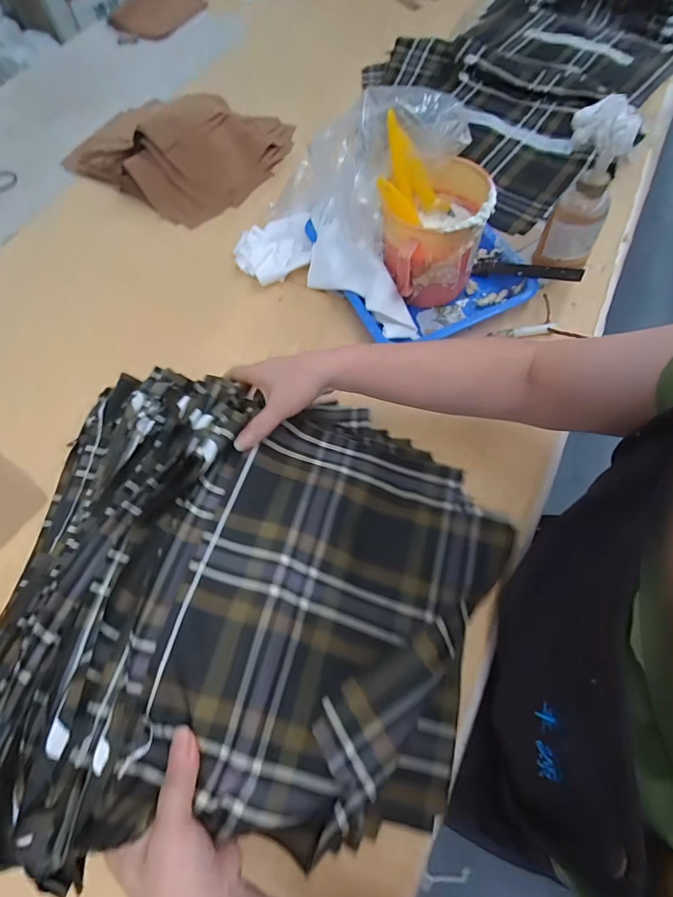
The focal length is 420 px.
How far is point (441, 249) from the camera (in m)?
0.457
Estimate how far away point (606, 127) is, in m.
0.399
